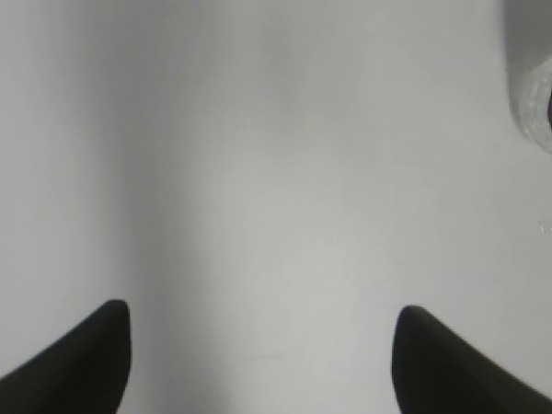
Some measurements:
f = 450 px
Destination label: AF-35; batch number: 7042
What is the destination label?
AF-35
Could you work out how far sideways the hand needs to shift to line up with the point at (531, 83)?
For the point at (531, 83): 160 mm right.
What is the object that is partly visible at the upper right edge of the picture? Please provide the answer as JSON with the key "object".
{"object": "a partly visible, translucent rounded item with a dark area, which cannot be identified with certainty"}
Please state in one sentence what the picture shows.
The picture shows a mostly empty, pale grey surface, with two dark gripper fingertips at the bottom and part of a translucent, rounded object at the right edge.
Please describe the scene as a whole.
A smooth, pale grey surface fills most of the view, with a soft, darker band running down its left side. Two dark gripper fingertips extend into view from the lower left and lower right corners. At the upper right edge, a translucent rounded item is only partly in view, beside a grey area.
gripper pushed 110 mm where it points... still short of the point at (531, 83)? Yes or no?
Yes
